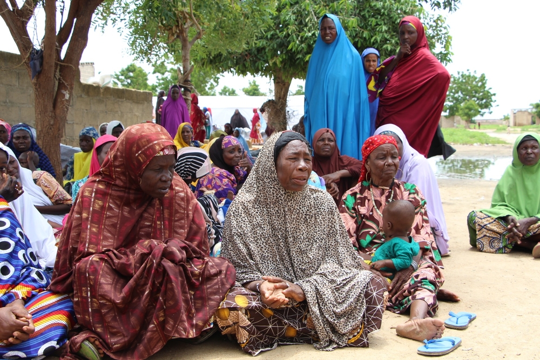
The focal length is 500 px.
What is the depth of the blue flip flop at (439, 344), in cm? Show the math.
Edges: (417, 349), (461, 343)
Real size ≈ 27.2 cm
Size in pixels = √((461 - 417)² + (349 - 343)²) = 44 px
Distance from the camera = focal length · real size / size in pixels = 500 · 27.2 / 44 = 309.1 cm
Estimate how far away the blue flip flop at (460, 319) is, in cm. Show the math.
Edges: (445, 325), (476, 315)
Real size ≈ 23.3 cm
Size in pixels = √((476 - 445)² + (325 - 315)²) = 33 px
Distance from the camera = focal length · real size / size in pixels = 500 · 23.3 / 33 = 353.0 cm
